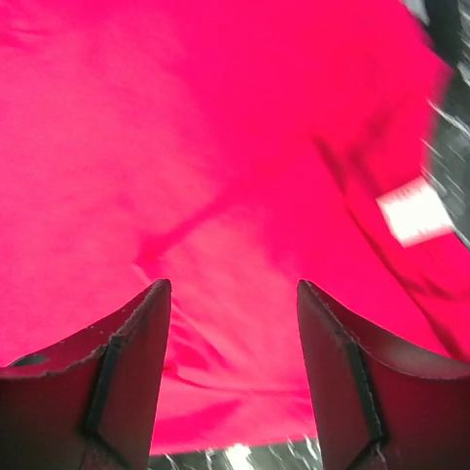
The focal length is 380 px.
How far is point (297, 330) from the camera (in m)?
0.28
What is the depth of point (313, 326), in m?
0.12
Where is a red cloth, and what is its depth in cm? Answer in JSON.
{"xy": [120, 146], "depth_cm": 28.5}
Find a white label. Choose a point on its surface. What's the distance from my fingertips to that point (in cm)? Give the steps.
Where the fingertips would meet: at (232, 289), depth ≈ 14.9 cm
White label: at (416, 217), depth ≈ 23.2 cm
Forward = object depth − fingertip depth = 23.2 − 14.9 = 8.3 cm
Right of the fingertips ≈ 11.1 cm
Down from the fingertips ≈ -3.2 cm
Total distance = √(forward² + right² + down²) = √(8.3² + 11.1² + (-3.2)²) = 14.2 cm
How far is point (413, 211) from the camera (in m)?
0.23
